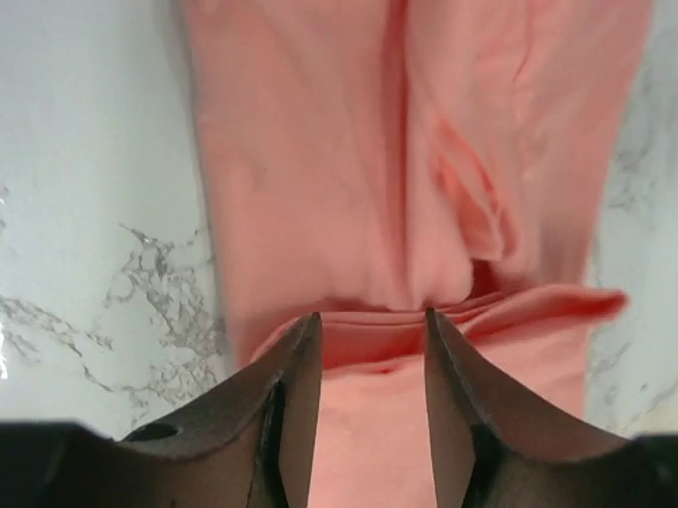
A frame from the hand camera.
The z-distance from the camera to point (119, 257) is 23.2 centimeters.
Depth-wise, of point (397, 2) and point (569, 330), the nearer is point (397, 2).
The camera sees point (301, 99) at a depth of 23.7 centimeters.
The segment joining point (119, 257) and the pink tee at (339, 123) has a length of 10.9 centimeters.
